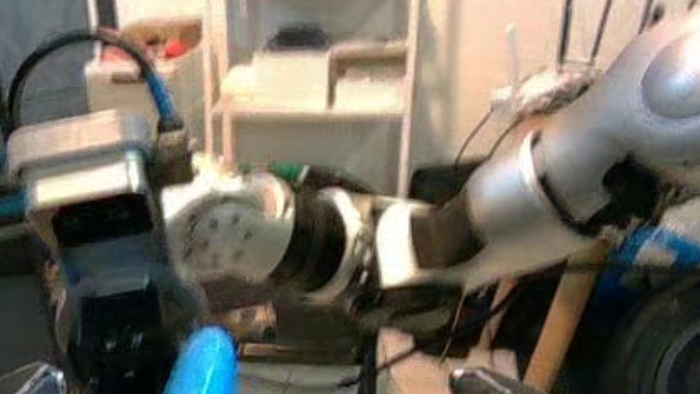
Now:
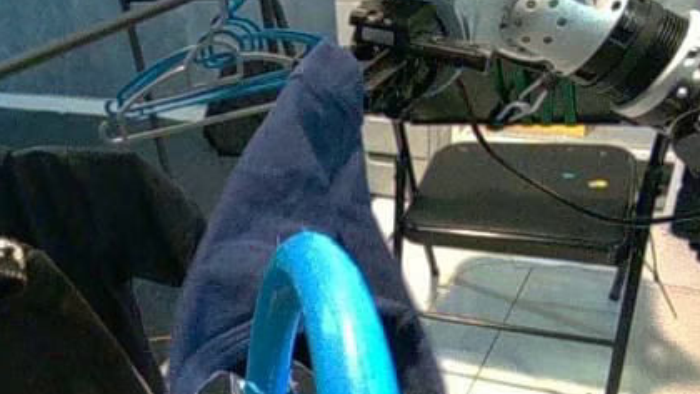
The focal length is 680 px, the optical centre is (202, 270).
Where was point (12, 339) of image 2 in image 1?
out of view
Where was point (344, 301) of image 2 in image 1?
moved
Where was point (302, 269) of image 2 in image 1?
moved
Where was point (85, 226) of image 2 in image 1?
out of view
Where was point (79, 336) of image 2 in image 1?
out of view
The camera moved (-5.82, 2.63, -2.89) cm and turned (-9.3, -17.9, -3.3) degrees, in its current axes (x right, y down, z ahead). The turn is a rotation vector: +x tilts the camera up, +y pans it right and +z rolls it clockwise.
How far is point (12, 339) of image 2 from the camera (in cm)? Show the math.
Same point in image 1: out of view, so can't triangulate
Estimated depth ≈ 62.9 cm
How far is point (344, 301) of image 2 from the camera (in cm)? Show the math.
Same point in image 1: it moved, so can't triangulate
Estimated depth ≈ 6.6 cm
